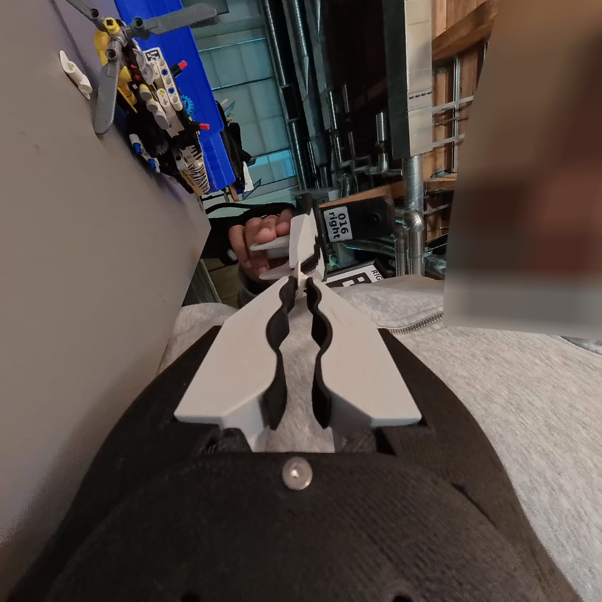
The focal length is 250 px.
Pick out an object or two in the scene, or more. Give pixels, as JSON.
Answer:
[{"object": "part-built helicopter model", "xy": [140, 97]}]

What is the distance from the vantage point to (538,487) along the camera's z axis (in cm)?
11.3

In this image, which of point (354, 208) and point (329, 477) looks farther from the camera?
point (354, 208)

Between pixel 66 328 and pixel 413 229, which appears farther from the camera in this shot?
pixel 413 229

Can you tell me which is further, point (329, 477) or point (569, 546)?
point (569, 546)

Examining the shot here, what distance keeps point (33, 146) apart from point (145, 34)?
0.136 m

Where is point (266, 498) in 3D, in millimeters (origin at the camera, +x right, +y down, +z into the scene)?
(-6, 36, 47)

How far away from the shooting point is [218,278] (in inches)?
183.74

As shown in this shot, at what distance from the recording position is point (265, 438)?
0.136m

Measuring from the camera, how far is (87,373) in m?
0.091

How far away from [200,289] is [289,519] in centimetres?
388.6

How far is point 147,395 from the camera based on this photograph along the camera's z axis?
2.73 inches

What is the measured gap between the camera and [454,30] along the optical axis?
7.152 feet

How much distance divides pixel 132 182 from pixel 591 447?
33.8 cm

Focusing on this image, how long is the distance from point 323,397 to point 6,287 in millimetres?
96

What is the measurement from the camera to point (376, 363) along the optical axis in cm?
7.9

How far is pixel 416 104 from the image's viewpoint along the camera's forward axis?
236.1cm

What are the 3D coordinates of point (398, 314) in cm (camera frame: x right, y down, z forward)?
(8.7, 1.2, 22.7)
